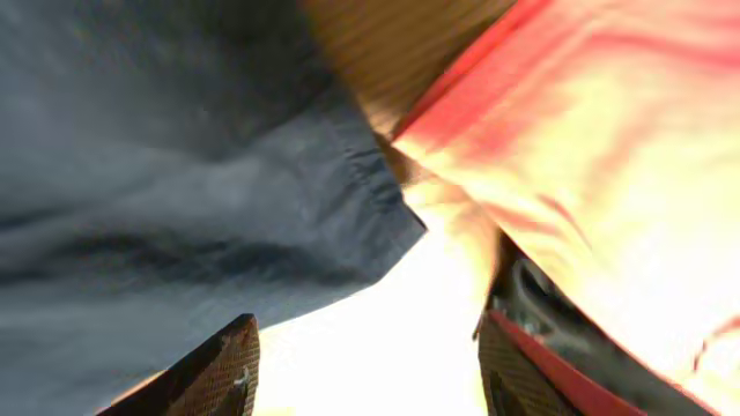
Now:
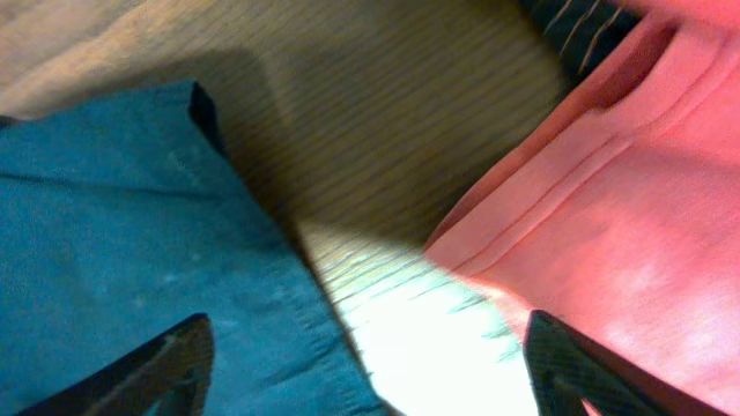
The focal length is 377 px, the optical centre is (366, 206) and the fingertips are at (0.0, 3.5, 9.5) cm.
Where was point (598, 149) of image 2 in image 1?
[551, 44]
